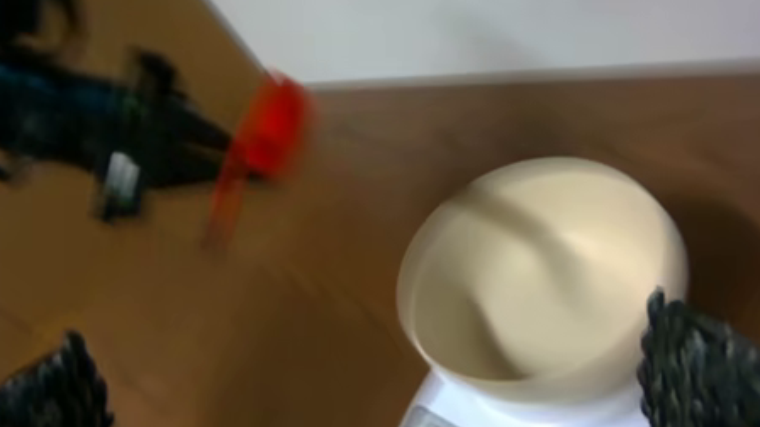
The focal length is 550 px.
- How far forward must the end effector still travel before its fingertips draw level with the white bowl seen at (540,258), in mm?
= 267
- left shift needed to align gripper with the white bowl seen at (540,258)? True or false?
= False.
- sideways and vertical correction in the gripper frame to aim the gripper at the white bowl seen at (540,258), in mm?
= right by 134, down by 152
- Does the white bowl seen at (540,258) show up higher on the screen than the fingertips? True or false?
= True.
